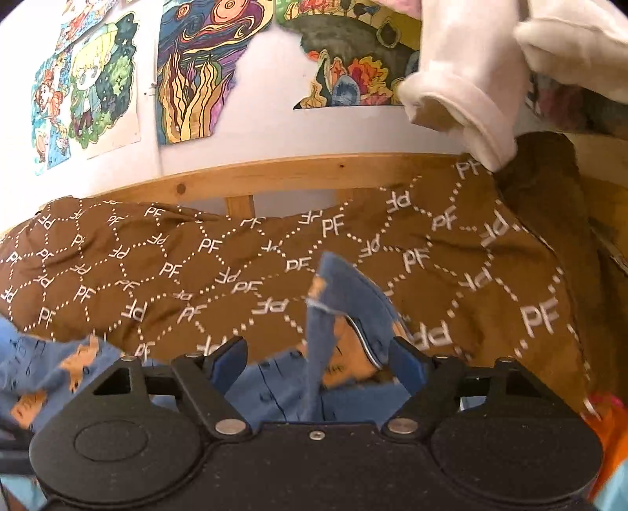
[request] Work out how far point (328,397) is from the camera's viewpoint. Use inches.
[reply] 8.2 in
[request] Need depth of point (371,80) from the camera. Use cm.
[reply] 44.2 cm
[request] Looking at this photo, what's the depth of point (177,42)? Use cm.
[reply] 41.8 cm
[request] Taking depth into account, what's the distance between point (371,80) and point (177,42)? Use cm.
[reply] 41.0 cm
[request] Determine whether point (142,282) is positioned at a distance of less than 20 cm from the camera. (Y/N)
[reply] N
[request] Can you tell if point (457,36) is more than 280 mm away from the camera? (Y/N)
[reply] N
